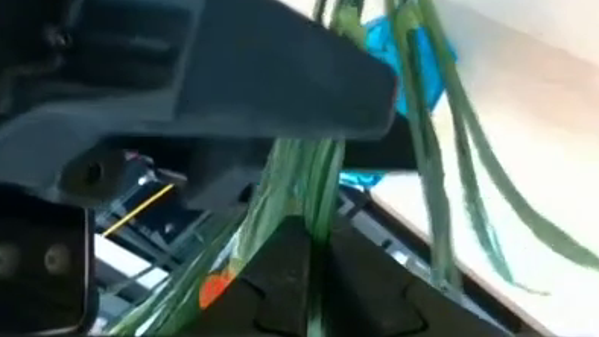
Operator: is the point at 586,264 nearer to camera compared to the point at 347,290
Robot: no
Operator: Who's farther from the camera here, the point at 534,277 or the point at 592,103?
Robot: point at 534,277
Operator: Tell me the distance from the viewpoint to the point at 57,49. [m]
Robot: 0.095
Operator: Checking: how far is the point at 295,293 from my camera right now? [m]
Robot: 0.071
